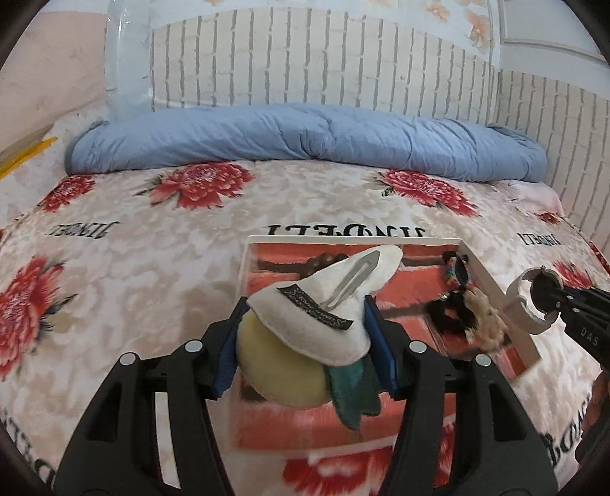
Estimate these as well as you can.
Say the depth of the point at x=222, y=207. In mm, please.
414 mm
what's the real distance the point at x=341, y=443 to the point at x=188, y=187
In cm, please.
52.0 cm
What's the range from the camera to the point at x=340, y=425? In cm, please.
14.4 cm
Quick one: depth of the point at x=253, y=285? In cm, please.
26.1 cm
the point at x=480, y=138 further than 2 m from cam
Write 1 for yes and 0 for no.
0
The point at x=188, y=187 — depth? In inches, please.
18.4 in
